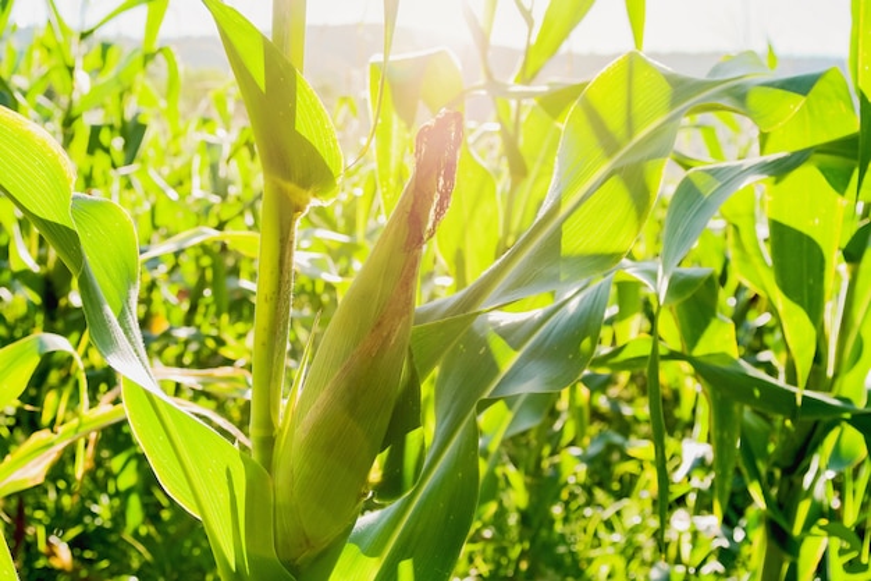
> Tell me if the corn husk is farther away than the green leaf at (607,179). Yes or no?
no
> Tell me the distance between the camera and the stem at (273,316).
0.784m
> The spot at pixel (423,64) is it farther from camera than the spot at pixel (866,57)? Yes or no?
yes
> Need the closer of the corn leaf at (402,109) and the spot at pixel (284,452) to the camera.
the spot at pixel (284,452)
> I'd like to know the distance between the corn leaf at (402,109) and the stem at (273,316).
0.287m
